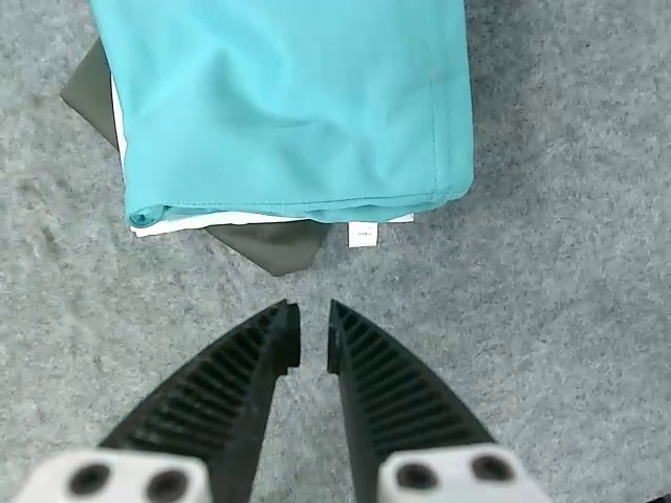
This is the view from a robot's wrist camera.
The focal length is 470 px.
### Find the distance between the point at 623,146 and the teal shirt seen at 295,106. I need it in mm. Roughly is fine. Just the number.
188

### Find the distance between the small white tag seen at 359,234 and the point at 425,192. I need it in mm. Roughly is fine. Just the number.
68

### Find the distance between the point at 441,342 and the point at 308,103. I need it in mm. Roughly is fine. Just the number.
157

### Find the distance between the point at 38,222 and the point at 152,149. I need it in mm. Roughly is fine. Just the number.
121

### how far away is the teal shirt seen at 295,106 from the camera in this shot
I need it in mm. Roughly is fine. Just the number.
209

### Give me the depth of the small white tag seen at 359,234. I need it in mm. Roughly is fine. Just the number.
267

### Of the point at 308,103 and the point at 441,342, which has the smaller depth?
point at 308,103

